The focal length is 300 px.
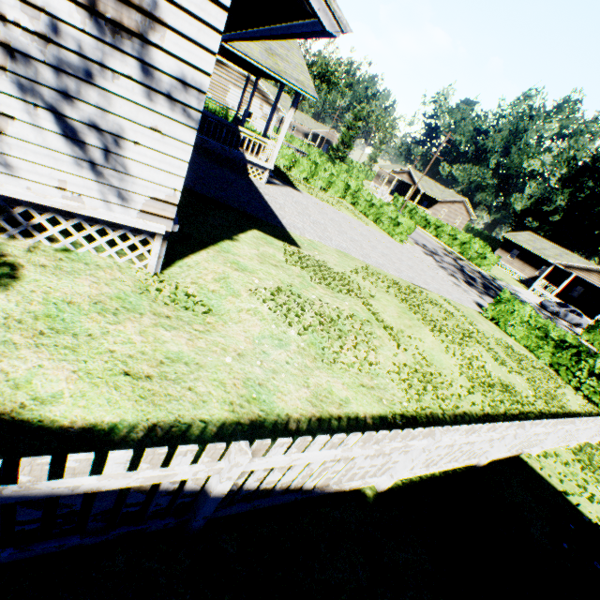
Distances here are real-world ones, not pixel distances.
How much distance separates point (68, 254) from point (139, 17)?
3294mm

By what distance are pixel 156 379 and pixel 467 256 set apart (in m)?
42.1

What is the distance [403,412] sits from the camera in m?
5.69

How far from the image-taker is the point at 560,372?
15.5 m

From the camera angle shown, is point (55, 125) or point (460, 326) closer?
point (55, 125)

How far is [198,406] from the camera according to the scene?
365cm

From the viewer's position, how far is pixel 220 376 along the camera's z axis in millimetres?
4211

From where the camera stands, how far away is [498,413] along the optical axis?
730 cm

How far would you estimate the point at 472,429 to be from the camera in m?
3.99

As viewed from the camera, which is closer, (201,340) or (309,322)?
(201,340)

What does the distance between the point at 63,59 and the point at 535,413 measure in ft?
41.2

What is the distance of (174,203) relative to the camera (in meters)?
4.77

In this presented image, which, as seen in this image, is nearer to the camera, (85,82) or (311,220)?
(85,82)

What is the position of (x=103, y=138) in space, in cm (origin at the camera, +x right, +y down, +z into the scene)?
(-260, -214, 396)

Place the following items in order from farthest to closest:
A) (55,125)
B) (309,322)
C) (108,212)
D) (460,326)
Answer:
1. (460,326)
2. (309,322)
3. (108,212)
4. (55,125)

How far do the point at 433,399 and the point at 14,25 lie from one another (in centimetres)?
843

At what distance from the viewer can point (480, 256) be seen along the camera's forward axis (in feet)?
120

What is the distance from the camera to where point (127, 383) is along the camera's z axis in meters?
3.47

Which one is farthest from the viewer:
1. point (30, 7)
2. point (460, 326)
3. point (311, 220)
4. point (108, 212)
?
point (311, 220)

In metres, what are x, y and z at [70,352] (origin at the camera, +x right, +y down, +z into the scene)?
(-2.66, 0.60, 3.48)

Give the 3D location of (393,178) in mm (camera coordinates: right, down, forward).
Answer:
(19939, -25951, 64125)

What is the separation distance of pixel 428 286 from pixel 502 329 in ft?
18.8

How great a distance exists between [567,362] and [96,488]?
65.6 feet
